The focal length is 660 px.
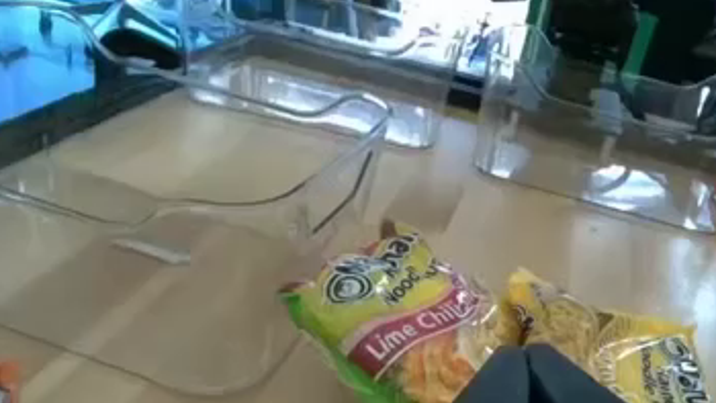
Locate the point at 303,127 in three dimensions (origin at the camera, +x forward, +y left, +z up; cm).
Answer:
(62.3, 4.6, 6.6)

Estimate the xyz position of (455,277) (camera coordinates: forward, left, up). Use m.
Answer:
(0.347, -0.052, -0.040)

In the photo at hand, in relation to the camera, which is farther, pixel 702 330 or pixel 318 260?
pixel 702 330

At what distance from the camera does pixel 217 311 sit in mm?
370

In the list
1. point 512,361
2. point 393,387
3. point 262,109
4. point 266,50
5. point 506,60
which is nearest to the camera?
point 512,361

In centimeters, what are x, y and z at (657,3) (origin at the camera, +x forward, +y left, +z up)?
(106.4, -49.7, 33.1)

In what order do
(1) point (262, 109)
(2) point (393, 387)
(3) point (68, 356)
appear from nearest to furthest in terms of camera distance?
1. (2) point (393, 387)
2. (3) point (68, 356)
3. (1) point (262, 109)

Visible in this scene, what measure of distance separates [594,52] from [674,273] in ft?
0.87

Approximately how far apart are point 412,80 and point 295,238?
1.495 feet

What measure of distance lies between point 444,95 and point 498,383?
65.6 centimetres

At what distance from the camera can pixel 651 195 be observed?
544mm

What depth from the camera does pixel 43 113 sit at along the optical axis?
0.53m

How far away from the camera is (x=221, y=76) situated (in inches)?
27.53

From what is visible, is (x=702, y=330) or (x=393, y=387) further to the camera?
(x=702, y=330)

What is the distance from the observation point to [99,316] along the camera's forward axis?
13.97 inches

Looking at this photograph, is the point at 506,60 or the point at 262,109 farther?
the point at 262,109

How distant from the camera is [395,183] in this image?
21.47 inches

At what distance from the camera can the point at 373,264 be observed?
32.5cm

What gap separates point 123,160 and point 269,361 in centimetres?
24.1

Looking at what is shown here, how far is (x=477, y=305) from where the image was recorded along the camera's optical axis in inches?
12.93

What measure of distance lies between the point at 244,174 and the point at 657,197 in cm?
34.3

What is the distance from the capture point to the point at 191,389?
31.5 cm

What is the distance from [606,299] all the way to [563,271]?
0.04 meters
